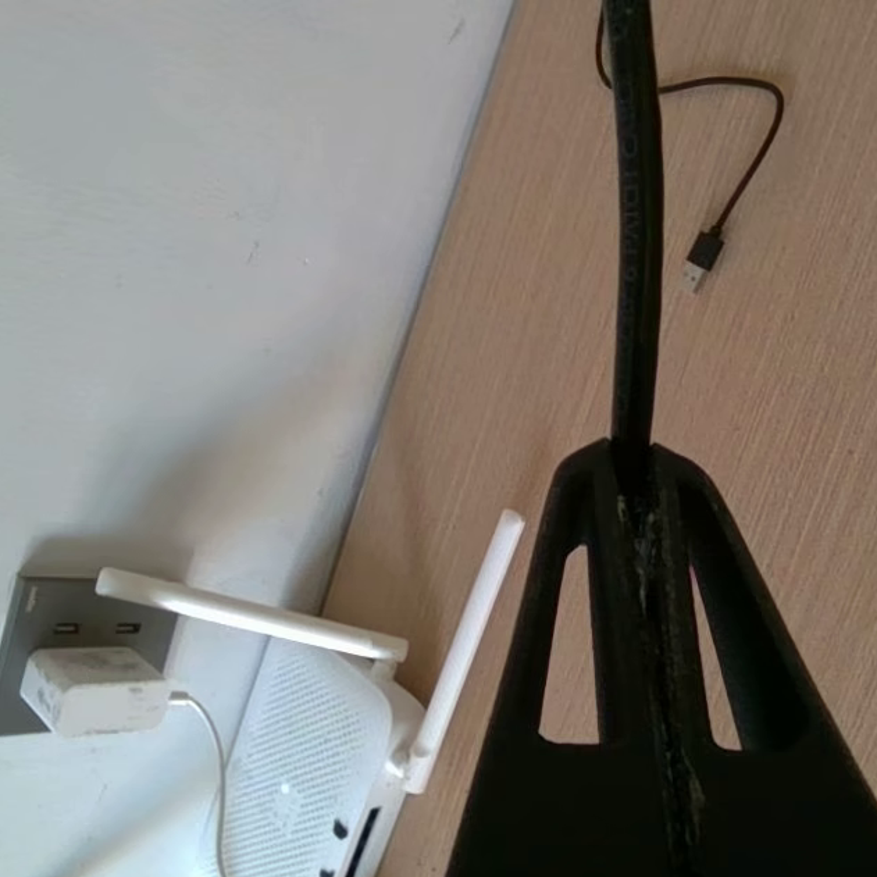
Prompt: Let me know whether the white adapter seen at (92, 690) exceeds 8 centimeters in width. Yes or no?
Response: No.

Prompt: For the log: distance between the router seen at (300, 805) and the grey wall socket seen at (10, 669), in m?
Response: 0.167

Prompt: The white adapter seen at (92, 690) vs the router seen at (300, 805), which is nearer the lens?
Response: white adapter

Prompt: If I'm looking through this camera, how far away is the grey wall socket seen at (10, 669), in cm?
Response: 43.9

